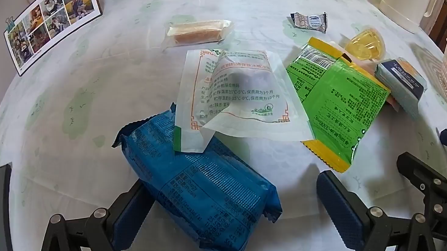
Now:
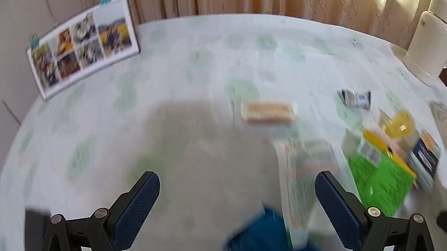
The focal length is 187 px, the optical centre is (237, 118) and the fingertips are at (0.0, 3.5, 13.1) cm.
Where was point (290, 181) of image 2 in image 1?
[199, 82]
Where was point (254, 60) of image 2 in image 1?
out of view
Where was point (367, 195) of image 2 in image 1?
[315, 101]
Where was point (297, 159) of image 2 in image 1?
[215, 64]
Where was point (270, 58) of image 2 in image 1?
out of view
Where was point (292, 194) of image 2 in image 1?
[200, 95]
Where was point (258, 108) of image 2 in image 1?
[184, 27]
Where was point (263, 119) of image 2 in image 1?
[188, 35]
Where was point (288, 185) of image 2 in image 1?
[196, 86]
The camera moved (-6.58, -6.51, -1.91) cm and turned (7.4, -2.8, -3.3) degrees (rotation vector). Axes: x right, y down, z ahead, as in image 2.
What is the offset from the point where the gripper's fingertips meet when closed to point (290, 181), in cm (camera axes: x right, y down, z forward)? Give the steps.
Match in image 1: (199, 82)
Lens distortion: small
Without the rotation = (199, 82) rotated by (-7.4, 2.8, 3.3) degrees = (210, 105)
Disparity in x = 210 − 290 = -80 px
Pixels from centre = 210 − 237 = -27 px
Depth = (focal length × move right − pixels from centre × move ahead) ÷ disparity = (187 × (-6.58) − (-27) × (-1.91)) ÷ (-80) = (-1230.46 − 51.57) ÷ (-80) = -1282.03 ÷ (-80) = 16.0 cm
Right of the camera ≈ 4.8 cm
Down from the camera ≈ 5.8 cm
From the fingertips = (right, down, depth) − fingertips = (4.8, 5.8, 16.0) − (0.0, 3.5, 13.1) = (4.8, 2.3, 2.9) cm
Would the fingertips close on that exact spot? no
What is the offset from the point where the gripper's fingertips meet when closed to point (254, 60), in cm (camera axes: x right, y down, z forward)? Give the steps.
Match in image 1: out of view, so can't triangulate
Depth ≈ 30.9 cm
Right of the camera ≈ 2.8 cm
Down from the camera ≈ -10.0 cm
From the fingertips = (right, down, depth) − fingertips = (2.8, -10.0, 30.9) − (0.0, 3.5, 13.1) = (2.8, -13.5, 17.8) cm
Would the fingertips close on that exact spot? no
